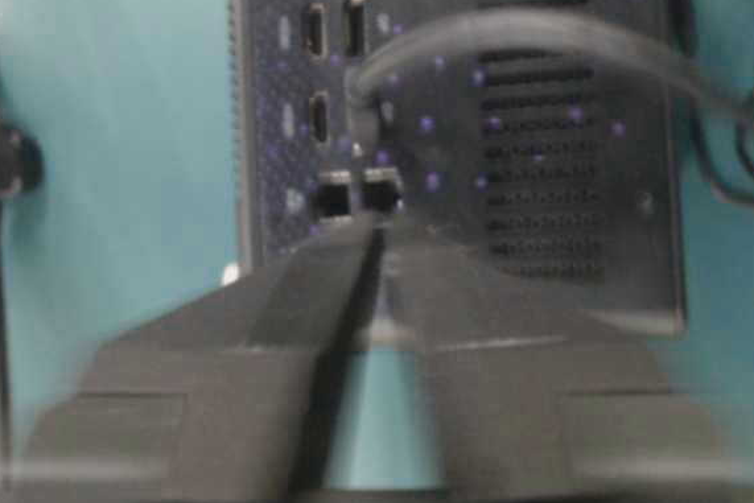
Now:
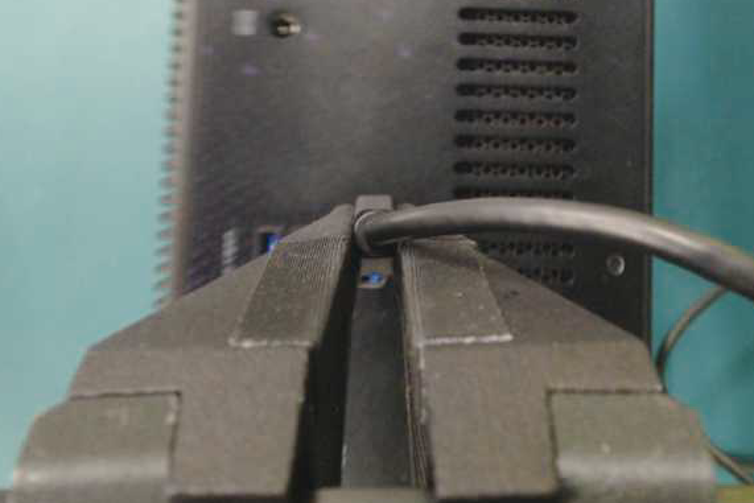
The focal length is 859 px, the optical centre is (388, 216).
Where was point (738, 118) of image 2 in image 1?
out of view
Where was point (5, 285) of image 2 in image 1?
[153, 116]
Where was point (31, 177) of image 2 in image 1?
[163, 18]
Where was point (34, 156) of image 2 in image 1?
out of view
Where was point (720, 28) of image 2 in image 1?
out of view
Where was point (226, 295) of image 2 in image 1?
on the gripper
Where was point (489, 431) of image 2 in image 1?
moved
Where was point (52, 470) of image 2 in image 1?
on the gripper
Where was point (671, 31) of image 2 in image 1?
out of view
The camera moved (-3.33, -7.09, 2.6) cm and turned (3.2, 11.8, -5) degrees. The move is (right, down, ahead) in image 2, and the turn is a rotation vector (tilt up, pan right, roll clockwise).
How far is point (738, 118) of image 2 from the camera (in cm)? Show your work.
Same point in image 1: out of view, so can't triangulate
Depth by eye ≈ 36.2 cm
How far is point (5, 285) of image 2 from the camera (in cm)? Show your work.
Same point in image 1: (153, 116)
Lens distortion: small
Without the rotation = (153, 116) rotated by (-3.2, -11.8, 5) degrees = (-41, 129)
Shift in y = 129 − 285 = -156 px
Pixels from centre = 129 − 216 = -87 px
Depth = (focal length × move down − pixels from centre × move ahead) ÷ shift = (859 × (-7.09) − (-87) × 2.6) ÷ (-156) = (-6090.31 − (-226.2)) ÷ (-156) = -5864.11 ÷ (-156) = 37.6 cm
